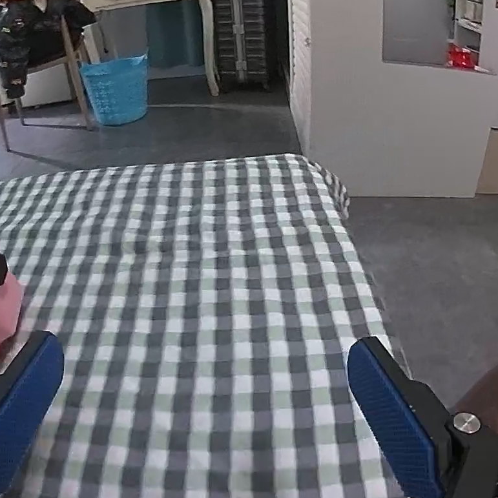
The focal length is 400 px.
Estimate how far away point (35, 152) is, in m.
1.824
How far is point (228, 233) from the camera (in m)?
0.290
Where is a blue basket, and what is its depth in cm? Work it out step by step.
Pixel: (115, 84)
Opposite edges: (88, 96), (147, 87)
Size in the image = sqrt((147 - 88)^2 + (96 - 87)^2) = 60 px
True size: about 30.2 cm
Distance from the camera = focal length * true size / size in the image = 400 * 30.2 / 60 = 201.3 cm
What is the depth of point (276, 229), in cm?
28.7
